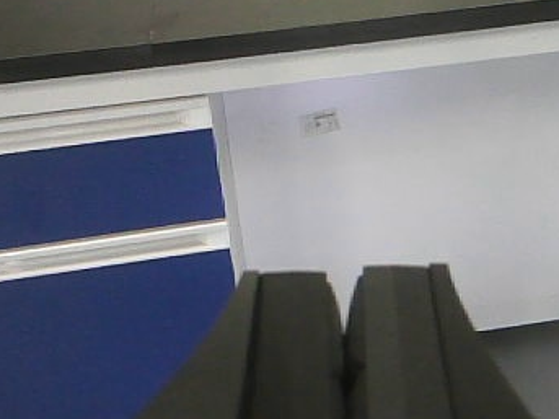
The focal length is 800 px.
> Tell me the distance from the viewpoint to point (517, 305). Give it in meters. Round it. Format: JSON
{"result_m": 1.4}
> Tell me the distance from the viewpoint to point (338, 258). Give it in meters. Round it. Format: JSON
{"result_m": 1.4}
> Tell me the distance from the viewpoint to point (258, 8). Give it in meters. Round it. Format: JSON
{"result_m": 0.8}
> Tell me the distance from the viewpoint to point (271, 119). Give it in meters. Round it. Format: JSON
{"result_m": 1.2}
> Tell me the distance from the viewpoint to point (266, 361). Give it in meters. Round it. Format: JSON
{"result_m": 0.1}
